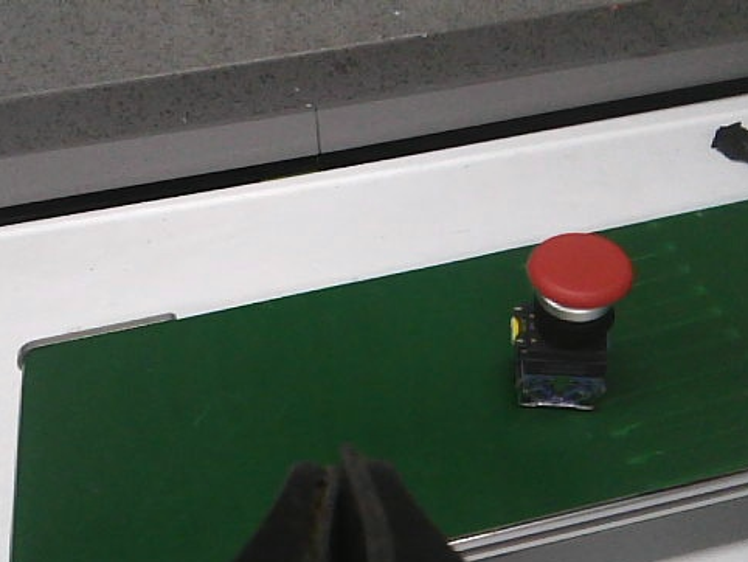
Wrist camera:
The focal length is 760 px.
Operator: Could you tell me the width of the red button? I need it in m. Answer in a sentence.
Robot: Width-wise, the red button comes in at 0.038 m.
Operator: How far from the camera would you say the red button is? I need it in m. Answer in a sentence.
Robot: Seen from the camera, the red button lies at a depth of 0.288 m.
